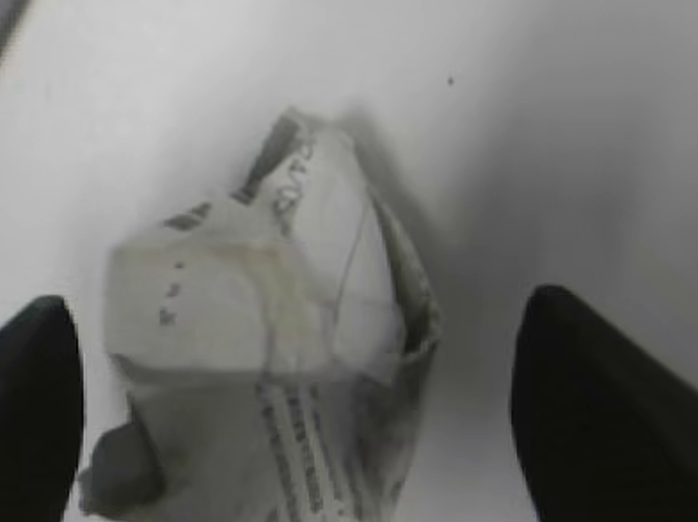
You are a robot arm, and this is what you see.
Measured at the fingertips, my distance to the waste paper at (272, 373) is 0.7 inches.
